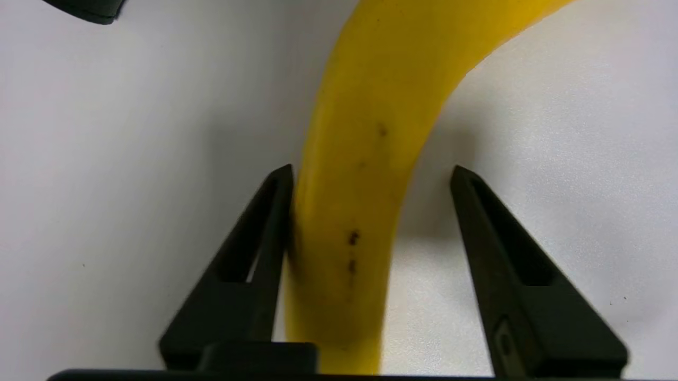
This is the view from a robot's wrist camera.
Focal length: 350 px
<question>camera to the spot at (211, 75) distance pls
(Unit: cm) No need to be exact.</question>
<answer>Roughly 12 centimeters</answer>
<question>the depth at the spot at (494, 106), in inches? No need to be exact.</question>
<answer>Roughly 5 inches</answer>
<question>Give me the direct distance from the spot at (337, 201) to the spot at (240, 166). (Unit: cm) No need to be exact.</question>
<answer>Roughly 5 centimeters</answer>
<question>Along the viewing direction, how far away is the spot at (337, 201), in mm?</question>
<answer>Roughly 100 millimeters</answer>
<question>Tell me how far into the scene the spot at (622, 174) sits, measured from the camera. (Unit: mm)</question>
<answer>Roughly 128 millimeters</answer>
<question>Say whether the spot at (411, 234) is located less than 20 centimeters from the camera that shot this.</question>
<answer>Yes</answer>
